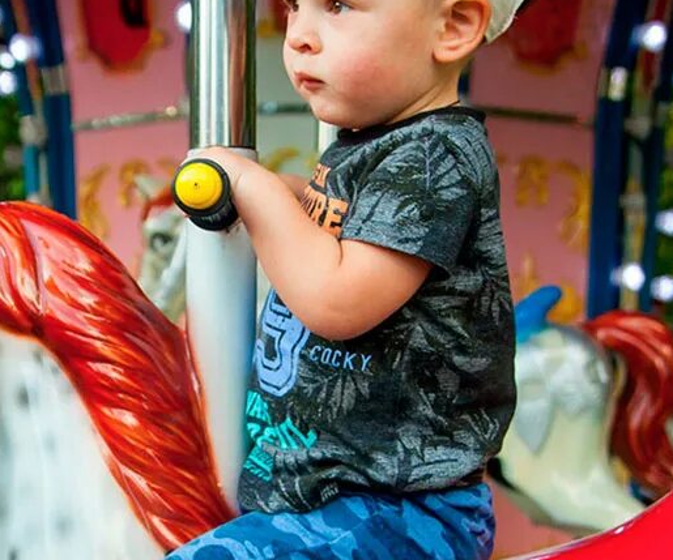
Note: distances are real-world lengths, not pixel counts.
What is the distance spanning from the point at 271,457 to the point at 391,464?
0.42 feet

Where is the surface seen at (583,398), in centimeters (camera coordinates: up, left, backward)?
(-33, -67, -408)

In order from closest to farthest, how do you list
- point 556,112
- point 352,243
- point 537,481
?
point 352,243 < point 537,481 < point 556,112

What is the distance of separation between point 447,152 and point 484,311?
0.15 metres

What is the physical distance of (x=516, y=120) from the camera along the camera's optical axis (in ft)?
16.6

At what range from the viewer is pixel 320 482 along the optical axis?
51.5 inches

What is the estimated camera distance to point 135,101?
510cm

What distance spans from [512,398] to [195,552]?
342 millimetres

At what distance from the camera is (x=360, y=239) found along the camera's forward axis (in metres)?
1.25

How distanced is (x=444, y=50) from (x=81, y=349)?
1.43 feet

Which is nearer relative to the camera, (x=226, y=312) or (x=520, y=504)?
(x=226, y=312)

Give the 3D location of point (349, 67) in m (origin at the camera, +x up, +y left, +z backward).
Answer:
(0.18, -0.01, -1.30)

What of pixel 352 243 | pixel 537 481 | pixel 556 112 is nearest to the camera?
pixel 352 243

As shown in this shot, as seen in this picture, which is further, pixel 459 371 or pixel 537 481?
pixel 537 481

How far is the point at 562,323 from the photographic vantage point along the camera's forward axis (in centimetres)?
468

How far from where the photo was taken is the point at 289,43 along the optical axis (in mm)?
1325

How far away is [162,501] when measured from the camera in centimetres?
138

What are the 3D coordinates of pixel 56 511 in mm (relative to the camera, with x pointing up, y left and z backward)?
(-223, 270, -1385)

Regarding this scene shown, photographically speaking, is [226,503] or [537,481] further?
[537,481]

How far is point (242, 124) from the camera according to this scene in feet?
5.07

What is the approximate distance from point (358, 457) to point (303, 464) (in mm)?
55

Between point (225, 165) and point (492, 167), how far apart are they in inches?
9.3

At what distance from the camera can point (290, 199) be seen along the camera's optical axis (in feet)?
4.22
